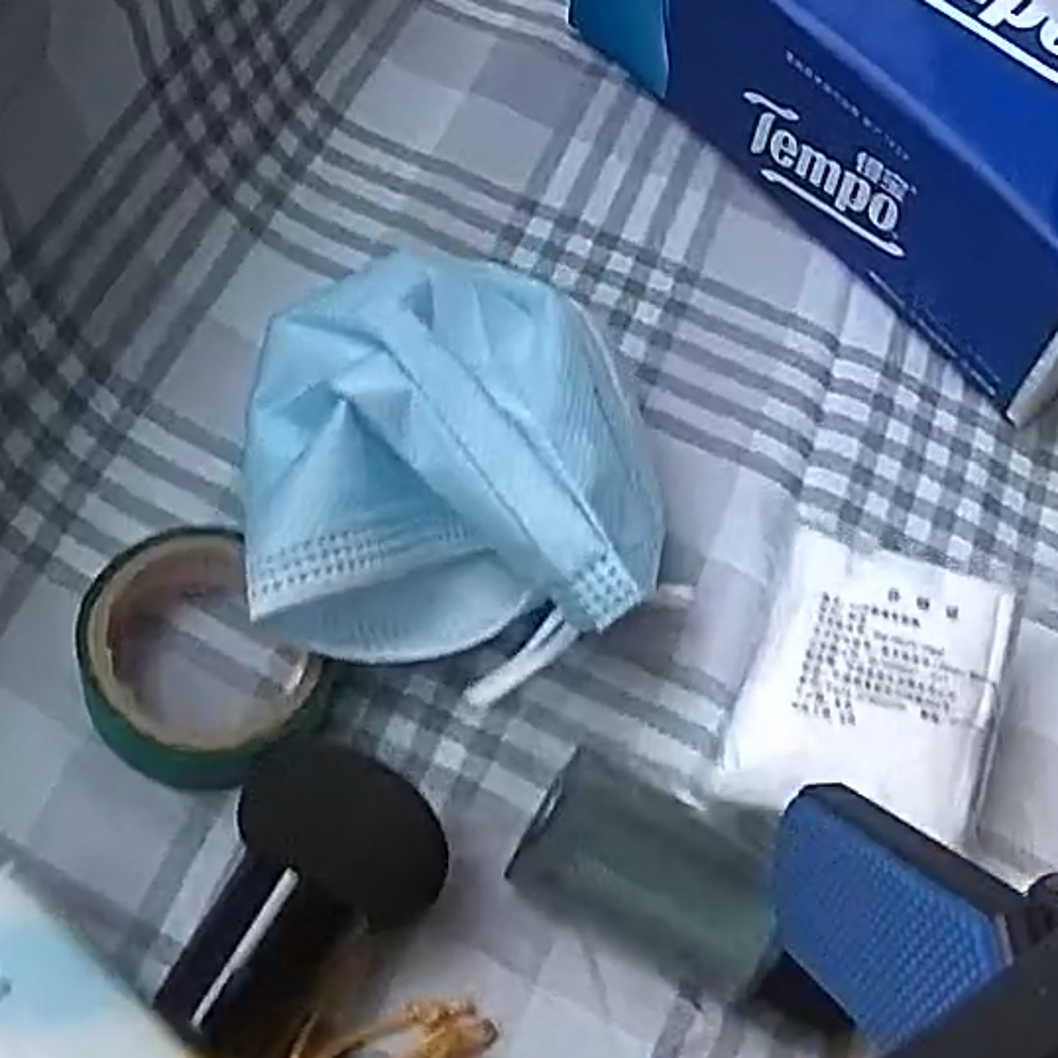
<question>Seen from the camera, is the motion right or left when the hand shifts sideways from where the green tape roll is to where the light-blue face mask is?</question>
<answer>Right.</answer>
<question>To correct an aim that landed on the green tape roll when the light-blue face mask was the target, which way in the image should it move, right or left?</question>
<answer>Right.</answer>
